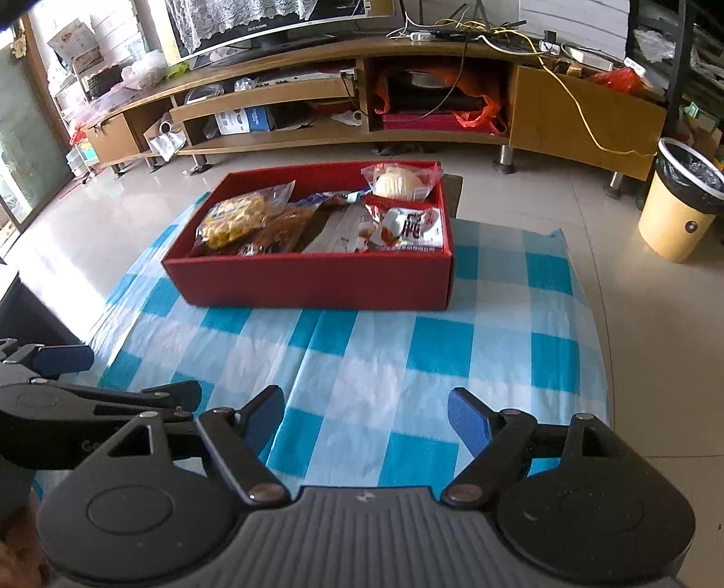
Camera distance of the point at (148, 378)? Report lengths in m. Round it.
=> around 0.29 m
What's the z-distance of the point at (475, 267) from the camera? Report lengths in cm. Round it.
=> around 34 cm
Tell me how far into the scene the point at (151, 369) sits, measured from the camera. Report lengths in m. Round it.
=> around 0.30 m
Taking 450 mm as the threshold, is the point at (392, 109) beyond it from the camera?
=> yes
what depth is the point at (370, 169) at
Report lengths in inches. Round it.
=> around 14 in
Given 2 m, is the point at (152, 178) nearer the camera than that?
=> yes
